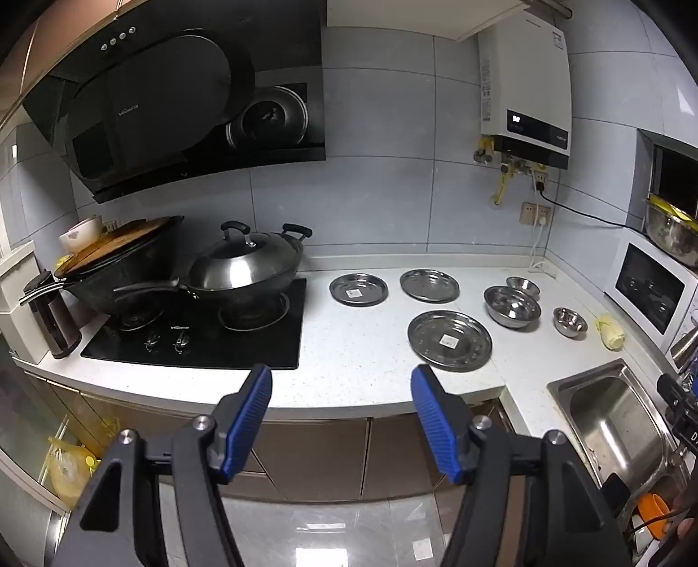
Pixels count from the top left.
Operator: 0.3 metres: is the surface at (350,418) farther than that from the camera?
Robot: yes
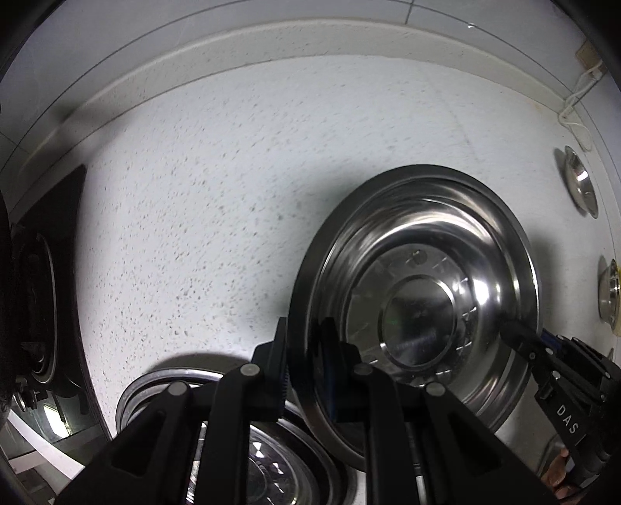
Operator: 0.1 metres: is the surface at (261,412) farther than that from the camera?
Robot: no
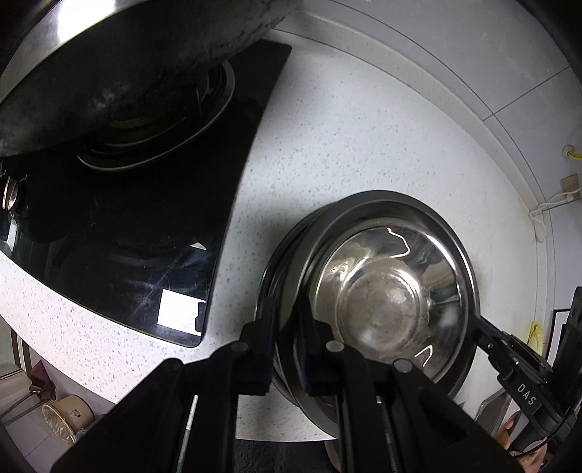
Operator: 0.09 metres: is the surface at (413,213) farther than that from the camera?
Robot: yes
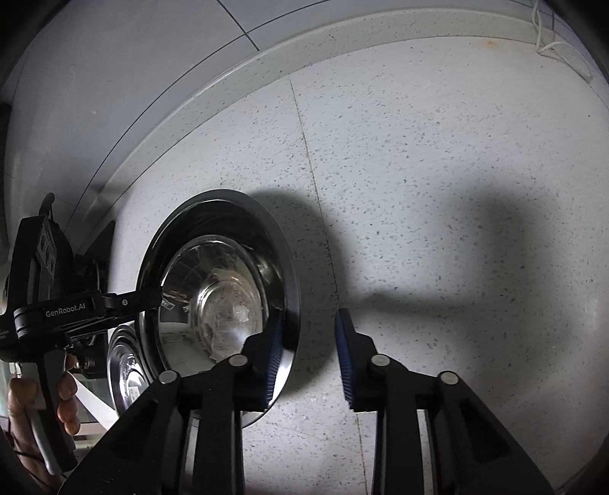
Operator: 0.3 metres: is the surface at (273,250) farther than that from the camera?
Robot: no
